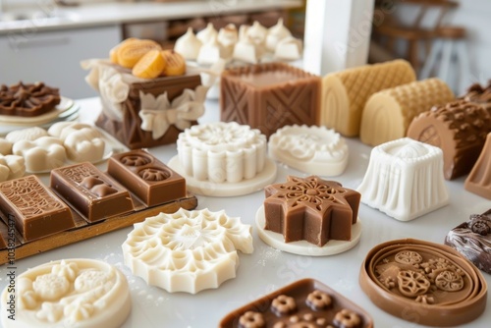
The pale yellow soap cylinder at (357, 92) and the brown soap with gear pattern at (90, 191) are 30.2 cm apart.
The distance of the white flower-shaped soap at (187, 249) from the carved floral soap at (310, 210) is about 9.6 cm.
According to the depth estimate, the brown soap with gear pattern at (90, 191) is 67.9 cm from the camera.
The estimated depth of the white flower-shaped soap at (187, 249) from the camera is 62.9 cm.
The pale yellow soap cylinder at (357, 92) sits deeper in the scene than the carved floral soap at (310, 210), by 20.5 cm.
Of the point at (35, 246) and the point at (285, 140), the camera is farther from the point at (285, 140).
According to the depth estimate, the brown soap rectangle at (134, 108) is 80.2 cm from the camera.
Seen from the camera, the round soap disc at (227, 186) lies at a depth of 73.6 cm.
